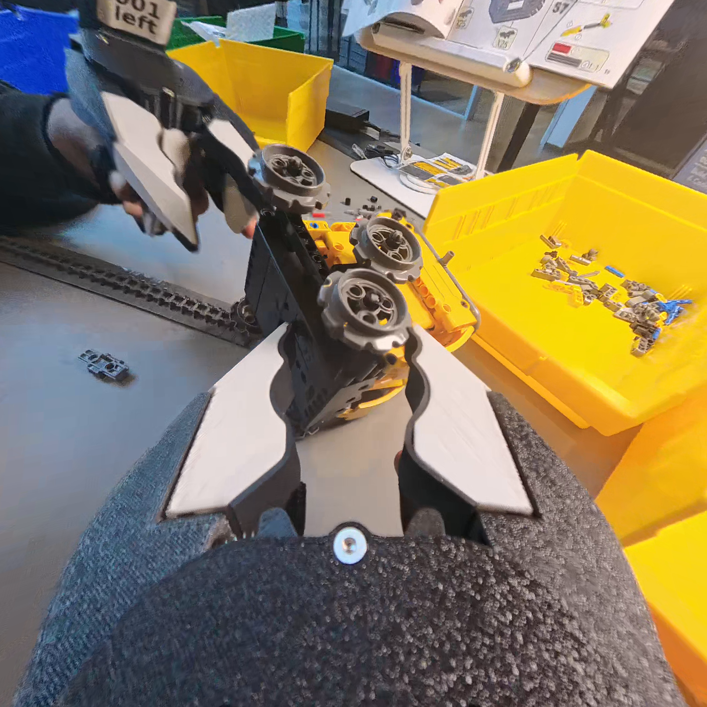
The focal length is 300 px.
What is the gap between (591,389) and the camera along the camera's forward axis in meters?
0.198

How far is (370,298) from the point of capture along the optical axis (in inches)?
4.30

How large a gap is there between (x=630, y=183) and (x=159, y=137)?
471 mm

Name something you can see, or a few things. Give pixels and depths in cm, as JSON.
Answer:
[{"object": "model", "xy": [317, 382], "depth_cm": 13.9}, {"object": "loose black link", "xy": [103, 365], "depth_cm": 21.7}, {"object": "stand", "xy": [478, 65], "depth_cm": 31.8}]

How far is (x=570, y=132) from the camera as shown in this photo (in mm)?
2855

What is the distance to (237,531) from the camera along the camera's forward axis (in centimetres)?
6.5

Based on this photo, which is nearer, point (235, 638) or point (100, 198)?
point (235, 638)

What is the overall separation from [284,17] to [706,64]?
5771 millimetres

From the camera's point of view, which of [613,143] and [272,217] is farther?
[613,143]

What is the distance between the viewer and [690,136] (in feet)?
4.594

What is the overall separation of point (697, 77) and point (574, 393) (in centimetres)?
207.9

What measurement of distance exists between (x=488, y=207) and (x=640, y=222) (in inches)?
8.24

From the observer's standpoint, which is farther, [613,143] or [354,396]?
[613,143]

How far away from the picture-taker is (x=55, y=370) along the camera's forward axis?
21.7 centimetres

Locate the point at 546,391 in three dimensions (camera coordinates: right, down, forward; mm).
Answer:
(155, 30, 239)

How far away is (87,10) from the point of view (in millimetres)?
180

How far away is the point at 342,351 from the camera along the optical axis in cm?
12.5

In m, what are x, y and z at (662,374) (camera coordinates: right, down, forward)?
(0.219, 0.015, 0.209)
